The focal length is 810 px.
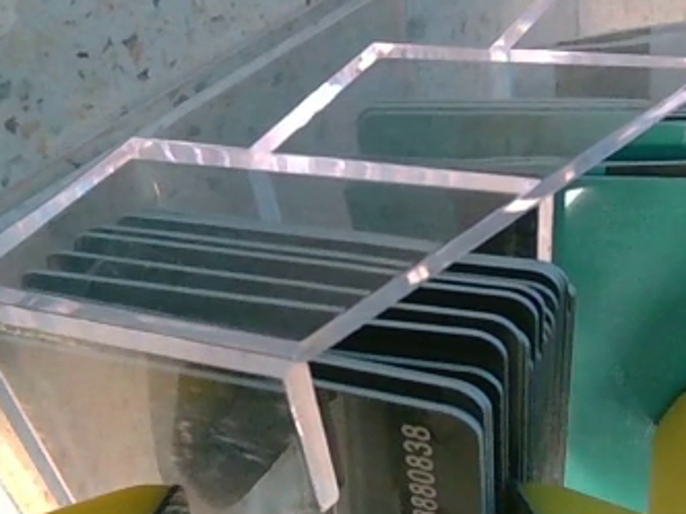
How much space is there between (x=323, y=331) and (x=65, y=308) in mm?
28

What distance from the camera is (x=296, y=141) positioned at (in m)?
0.096

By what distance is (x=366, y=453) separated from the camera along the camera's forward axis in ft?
0.251

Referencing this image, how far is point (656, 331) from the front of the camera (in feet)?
0.374

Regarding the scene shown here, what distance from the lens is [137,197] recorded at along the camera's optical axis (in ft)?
0.314

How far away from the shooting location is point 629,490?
0.438 ft

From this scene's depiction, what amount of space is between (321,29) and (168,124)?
34 millimetres

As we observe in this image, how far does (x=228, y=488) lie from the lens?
0.285 ft

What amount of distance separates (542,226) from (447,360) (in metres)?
0.022

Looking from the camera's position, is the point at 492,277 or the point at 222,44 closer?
the point at 492,277

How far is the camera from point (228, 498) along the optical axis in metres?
0.088

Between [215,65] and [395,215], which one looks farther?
[215,65]

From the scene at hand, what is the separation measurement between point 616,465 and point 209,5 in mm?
95

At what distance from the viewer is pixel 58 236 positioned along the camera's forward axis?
3.57 inches

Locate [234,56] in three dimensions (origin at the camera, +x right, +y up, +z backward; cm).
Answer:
(-1.5, 2.9, -11.3)

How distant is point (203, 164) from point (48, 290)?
0.023 m

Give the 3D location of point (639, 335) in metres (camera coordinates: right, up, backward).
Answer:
(0.042, -0.011, -0.115)

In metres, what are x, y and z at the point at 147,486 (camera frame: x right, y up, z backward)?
(-0.021, -0.025, -0.087)

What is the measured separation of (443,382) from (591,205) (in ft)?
0.131

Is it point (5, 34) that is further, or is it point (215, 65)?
point (215, 65)

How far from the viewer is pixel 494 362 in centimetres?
7.5
